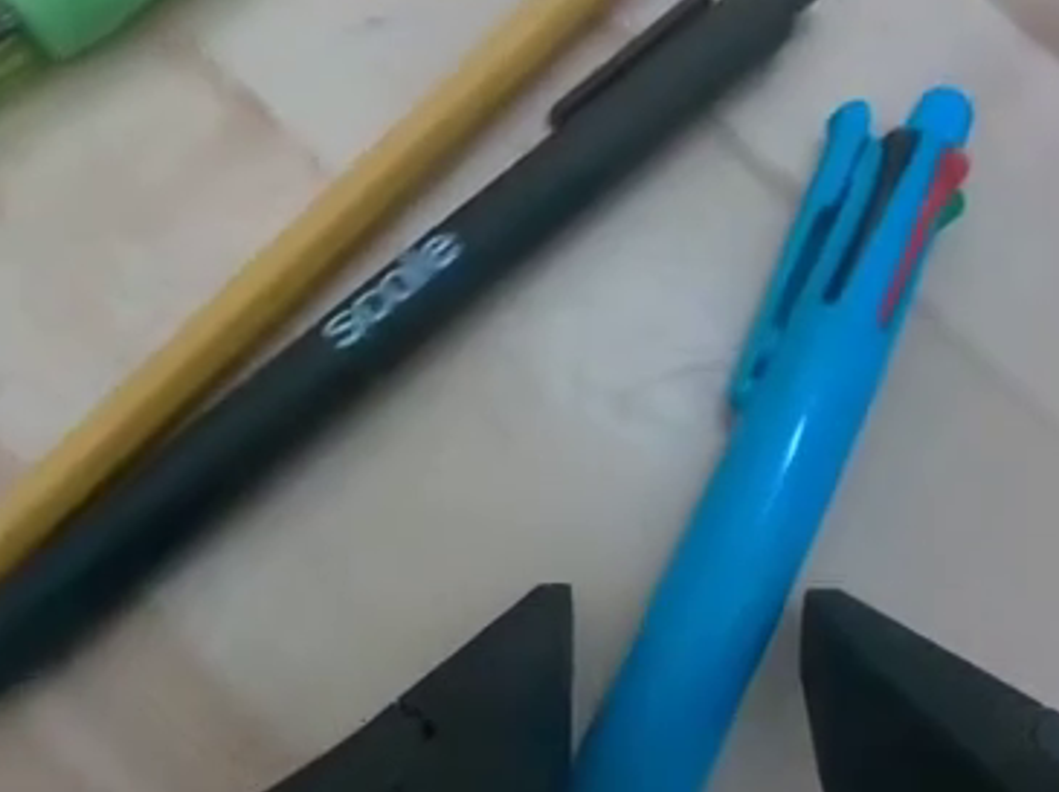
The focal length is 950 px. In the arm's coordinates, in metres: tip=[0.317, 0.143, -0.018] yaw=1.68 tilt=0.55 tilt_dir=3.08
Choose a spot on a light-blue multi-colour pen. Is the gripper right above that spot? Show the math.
Light-blue multi-colour pen: at (758, 561)
Spot straight below the gripper: (693, 623)
Offset right in the image ≈ 0.006 m
Offset up in the image ≈ 0.006 m
Image right, in the arm's axes = (cos(yaw), sin(yaw)) = (cos(1.68), sin(1.68)) = (-0.109, 0.994)
Image up, in the arm's axes = (-sin(yaw), cos(yaw)) = (-0.994, -0.109)
Move = offset right · image right + offset up · image up = 0.006 · (-0.109, 0.994) + 0.006 · (-0.994, -0.109) = (-0.007, 0.005) m
New position = tip + move = (0.317, 0.143) + (-0.007, 0.005) = (0.310, 0.148) m
Length of the move = √((-0.007)² + 0.005²) = 0.009 m
Lined up (within 0.02 m)? 0.009 < 0.02, so yes
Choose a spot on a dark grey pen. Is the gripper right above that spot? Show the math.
Dark grey pen: at (338, 326)
Spot straight below the gripper: (693, 623)
Offset right in the image ≈ -0.041 m
Offset up in the image ≈ 0.033 m
Image right, in the arm's axes = (cos(yaw), sin(yaw)) = (cos(1.68), sin(1.68)) = (-0.109, 0.994)
Image up, in the arm's axes = (-sin(yaw), cos(yaw)) = (-0.994, -0.109)
Move = offset right · image right + offset up · image up = -0.041 · (-0.109, 0.994) + 0.033 · (-0.994, -0.109) = (-0.028, -0.044) m
New position = tip + move = (0.317, 0.143) + (-0.028, -0.044) = (0.289, 0.099) m
Length of the move = √((-0.028)² + (-0.044)²) = 0.052 m
Lined up (within 0.02 m)? 0.052 ≥ 0.02, so no
